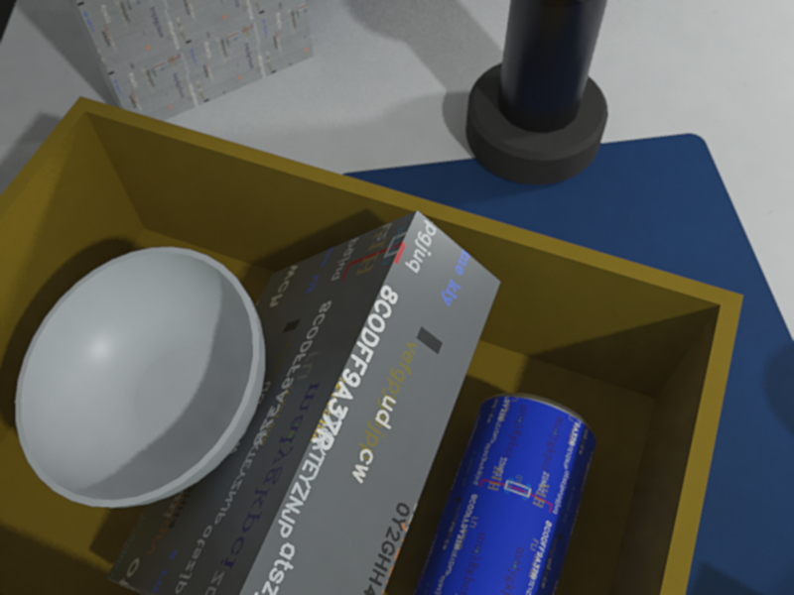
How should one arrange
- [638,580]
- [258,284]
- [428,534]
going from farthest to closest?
[258,284] > [428,534] > [638,580]

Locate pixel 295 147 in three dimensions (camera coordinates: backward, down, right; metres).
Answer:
(-0.592, -0.114, -0.077)

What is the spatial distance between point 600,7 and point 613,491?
11.27 inches

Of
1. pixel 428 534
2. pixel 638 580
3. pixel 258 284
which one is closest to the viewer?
pixel 638 580

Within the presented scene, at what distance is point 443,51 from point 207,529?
1.458 feet

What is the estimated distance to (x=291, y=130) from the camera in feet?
1.97

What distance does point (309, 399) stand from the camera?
33.9cm

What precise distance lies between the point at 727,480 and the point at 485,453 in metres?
0.16

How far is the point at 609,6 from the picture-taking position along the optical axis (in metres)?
0.67

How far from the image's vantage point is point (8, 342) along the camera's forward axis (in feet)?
1.48

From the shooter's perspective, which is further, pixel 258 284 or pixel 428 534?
pixel 258 284

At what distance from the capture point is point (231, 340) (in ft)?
1.33

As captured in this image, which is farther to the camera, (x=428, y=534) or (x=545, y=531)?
(x=428, y=534)

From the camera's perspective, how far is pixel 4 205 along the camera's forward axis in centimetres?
41.7

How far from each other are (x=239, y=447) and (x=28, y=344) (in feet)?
0.60

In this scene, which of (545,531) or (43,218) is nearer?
(545,531)

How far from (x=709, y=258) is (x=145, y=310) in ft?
1.21

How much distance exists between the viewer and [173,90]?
59.0cm

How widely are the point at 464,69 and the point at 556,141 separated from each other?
0.13 metres

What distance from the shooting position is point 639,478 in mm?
446

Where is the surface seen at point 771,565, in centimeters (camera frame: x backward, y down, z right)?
(-43.4, 14.9, 20.8)

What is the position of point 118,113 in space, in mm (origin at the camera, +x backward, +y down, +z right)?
(-449, -106, -160)

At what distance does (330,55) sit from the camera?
25.25 inches
